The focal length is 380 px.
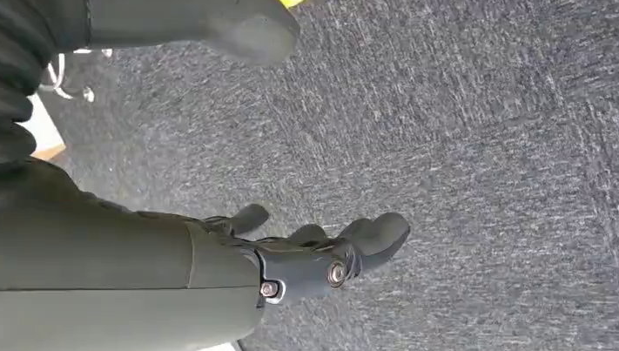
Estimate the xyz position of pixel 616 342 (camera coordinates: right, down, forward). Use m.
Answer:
(0.506, 0.275, 0.623)

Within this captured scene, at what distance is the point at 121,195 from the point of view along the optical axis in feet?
4.287

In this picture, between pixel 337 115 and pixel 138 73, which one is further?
pixel 138 73

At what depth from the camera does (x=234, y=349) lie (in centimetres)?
126.2

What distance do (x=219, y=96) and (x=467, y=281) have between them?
0.658 meters

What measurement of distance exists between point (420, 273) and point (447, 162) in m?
0.254

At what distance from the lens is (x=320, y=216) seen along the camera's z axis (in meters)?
0.852

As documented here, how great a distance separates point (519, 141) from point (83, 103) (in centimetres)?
124.7

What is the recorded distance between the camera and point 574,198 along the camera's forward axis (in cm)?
57.2

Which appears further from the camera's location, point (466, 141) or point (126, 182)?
point (126, 182)

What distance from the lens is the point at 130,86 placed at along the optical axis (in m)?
1.042

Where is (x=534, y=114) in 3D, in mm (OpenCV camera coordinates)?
(331, -90, 555)

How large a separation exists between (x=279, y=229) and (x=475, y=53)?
58.9 centimetres

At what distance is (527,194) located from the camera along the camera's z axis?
60.5 centimetres

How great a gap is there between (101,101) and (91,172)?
1.131 feet

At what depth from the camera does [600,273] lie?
59.5 cm

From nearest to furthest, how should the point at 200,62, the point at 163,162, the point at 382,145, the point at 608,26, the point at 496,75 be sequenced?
the point at 608,26, the point at 496,75, the point at 382,145, the point at 200,62, the point at 163,162

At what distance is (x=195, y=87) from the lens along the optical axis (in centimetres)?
90.3

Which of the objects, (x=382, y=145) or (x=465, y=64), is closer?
(x=465, y=64)

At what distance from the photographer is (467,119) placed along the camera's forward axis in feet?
1.992

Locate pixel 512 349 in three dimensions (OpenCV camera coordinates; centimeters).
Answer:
(39.2, 33.7, 73.0)

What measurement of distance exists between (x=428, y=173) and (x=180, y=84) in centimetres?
62.9

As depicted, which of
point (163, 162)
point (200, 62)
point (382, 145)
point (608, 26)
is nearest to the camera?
point (608, 26)
